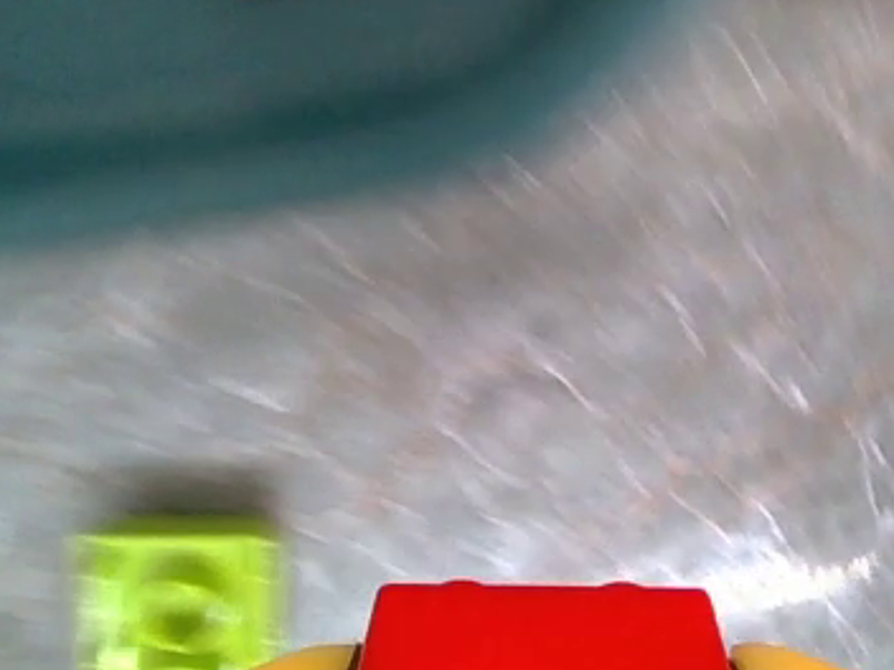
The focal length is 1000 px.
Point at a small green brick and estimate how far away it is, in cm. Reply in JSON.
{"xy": [179, 597], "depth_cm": 17.3}
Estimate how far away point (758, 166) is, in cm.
17.8
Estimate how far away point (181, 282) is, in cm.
17.3
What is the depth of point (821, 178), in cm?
17.9
